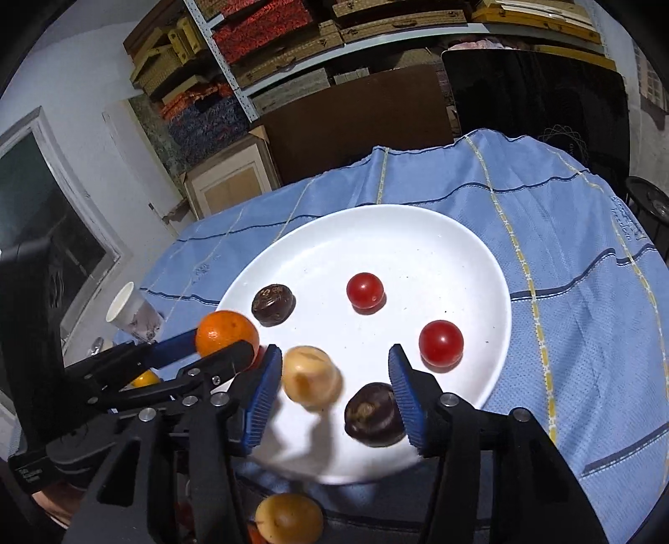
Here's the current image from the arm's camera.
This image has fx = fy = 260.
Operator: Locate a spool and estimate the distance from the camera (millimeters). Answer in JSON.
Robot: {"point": null, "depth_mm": null}
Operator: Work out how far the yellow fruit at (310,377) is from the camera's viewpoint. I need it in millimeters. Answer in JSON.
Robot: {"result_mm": 156}
